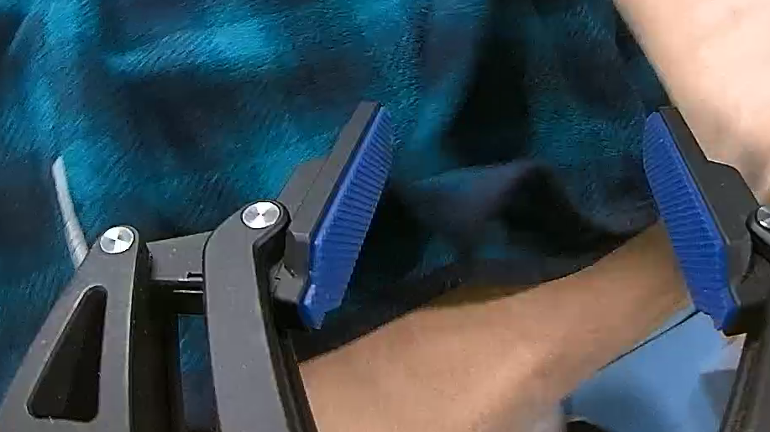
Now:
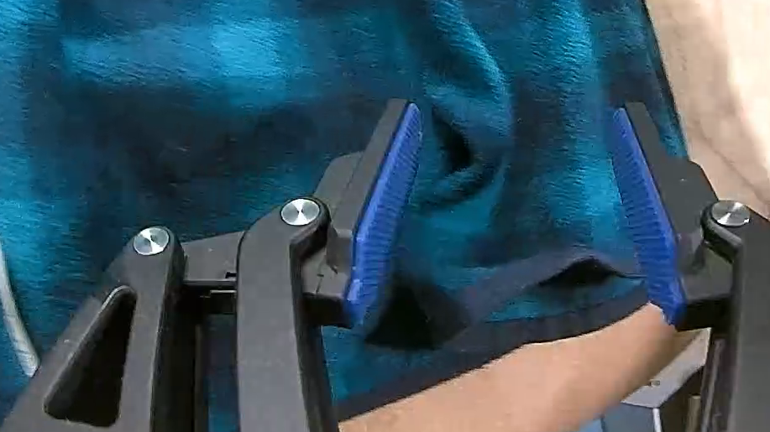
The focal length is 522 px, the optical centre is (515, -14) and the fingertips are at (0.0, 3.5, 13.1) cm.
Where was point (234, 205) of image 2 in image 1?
[247, 154]
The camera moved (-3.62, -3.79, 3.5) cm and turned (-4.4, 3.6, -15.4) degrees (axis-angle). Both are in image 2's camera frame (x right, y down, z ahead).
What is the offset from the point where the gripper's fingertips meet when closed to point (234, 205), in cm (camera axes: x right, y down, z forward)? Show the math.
Same point in image 1: (247, 154)
Lens distortion: too large to triangulate
Depth by eye: about 11.4 cm
Right of the camera: about -7.4 cm
Down from the camera: about 5.8 cm
From the fingertips = (right, down, depth) - fingertips = (-7.4, 5.8, 11.4) - (0.0, 3.5, 13.1) = (-7.4, 2.3, -1.7) cm
Would closing now pinch that exact spot? no
